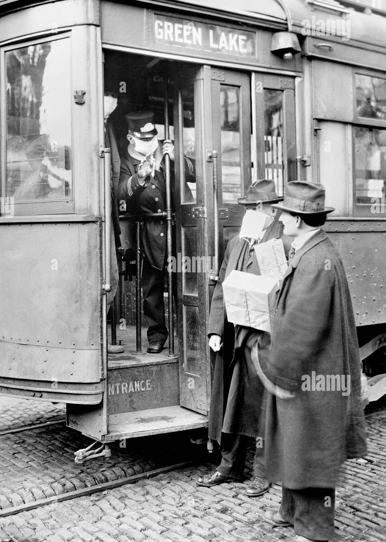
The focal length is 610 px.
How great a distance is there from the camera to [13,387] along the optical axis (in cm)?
422

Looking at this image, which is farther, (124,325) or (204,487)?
(124,325)

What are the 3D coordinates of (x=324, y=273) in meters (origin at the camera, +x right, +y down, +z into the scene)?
(0.71, 0.01, 3.29)

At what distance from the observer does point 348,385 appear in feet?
10.9

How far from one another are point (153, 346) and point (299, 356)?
210 centimetres

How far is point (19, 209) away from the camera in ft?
14.1

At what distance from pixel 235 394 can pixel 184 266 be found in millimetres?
1098

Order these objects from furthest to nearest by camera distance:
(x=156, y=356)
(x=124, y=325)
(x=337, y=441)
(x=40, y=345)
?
1. (x=124, y=325)
2. (x=156, y=356)
3. (x=40, y=345)
4. (x=337, y=441)

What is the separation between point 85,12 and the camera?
13.2 feet

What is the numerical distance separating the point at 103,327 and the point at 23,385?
72 cm

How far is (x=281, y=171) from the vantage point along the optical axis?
4.99 m

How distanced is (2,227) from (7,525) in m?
1.99

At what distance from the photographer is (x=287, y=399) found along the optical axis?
11.0ft

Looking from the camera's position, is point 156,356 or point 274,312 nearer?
point 274,312

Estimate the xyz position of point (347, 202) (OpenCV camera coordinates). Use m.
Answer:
(1.33, -0.59, 5.28)

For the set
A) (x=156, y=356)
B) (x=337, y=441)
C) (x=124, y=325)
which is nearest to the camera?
(x=337, y=441)

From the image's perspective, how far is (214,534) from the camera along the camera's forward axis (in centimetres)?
363

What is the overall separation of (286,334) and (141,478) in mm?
1934

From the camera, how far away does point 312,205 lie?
3.45 metres

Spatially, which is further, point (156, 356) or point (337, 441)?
point (156, 356)

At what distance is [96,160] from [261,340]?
164cm

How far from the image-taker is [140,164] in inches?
207

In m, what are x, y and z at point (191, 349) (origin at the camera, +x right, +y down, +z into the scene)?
(-0.01, 0.61, 4.72)
